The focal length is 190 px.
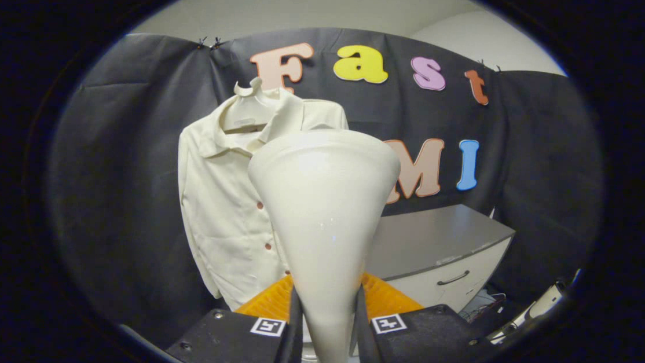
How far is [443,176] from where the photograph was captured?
28.24 inches

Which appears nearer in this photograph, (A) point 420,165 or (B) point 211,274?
(B) point 211,274

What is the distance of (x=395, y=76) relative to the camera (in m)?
0.626

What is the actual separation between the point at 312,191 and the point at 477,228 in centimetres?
65.6

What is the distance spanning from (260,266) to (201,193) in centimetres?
21.9

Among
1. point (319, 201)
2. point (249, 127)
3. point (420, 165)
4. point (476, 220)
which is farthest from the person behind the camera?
point (420, 165)

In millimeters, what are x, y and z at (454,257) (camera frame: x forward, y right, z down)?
(346, 333, 218)

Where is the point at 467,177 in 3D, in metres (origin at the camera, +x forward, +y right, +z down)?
(0.723, 0.720, -0.034)

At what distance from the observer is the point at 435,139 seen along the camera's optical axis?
68.2cm

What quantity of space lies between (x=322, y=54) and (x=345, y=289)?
2.781 ft

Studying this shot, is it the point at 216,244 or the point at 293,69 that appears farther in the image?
the point at 293,69

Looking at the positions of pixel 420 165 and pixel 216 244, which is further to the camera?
pixel 420 165

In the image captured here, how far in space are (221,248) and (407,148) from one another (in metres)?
0.736

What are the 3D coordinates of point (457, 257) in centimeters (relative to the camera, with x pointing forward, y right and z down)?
(34.2, 34.3, 21.8)

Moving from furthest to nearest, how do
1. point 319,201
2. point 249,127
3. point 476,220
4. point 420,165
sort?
point 420,165
point 476,220
point 249,127
point 319,201

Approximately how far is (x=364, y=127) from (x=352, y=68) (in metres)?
0.306

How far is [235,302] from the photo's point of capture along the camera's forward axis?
1.143ft

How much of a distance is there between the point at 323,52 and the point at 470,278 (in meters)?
1.089

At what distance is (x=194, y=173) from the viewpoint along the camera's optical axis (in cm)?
33.3

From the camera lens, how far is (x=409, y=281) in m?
0.326

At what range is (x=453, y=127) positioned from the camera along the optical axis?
673 millimetres

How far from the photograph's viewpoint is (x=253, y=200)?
0.336 metres

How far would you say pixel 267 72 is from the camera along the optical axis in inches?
23.76
